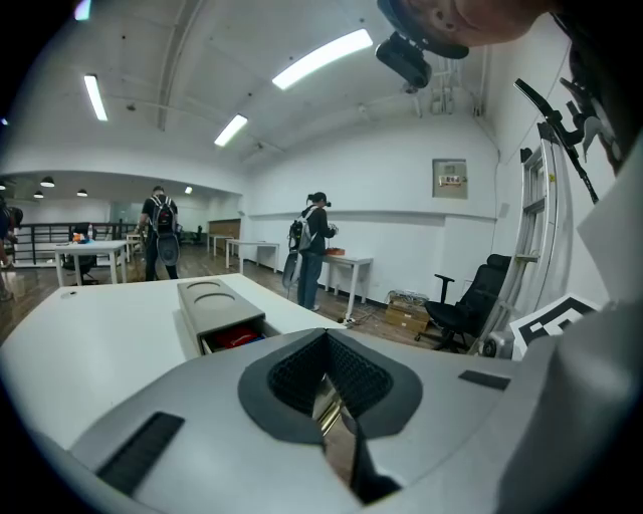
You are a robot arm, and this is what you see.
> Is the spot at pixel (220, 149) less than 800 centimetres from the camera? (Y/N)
Y
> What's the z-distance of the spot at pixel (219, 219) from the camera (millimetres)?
Roughly 5083 millimetres.
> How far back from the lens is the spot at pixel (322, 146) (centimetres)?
I'd estimate 255.0 centimetres.
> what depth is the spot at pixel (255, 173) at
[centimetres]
I'd estimate 390.1 centimetres.
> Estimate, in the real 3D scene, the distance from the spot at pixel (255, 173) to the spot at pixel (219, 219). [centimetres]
Approximately 254.8 centimetres.
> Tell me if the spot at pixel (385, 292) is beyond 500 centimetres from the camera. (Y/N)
N
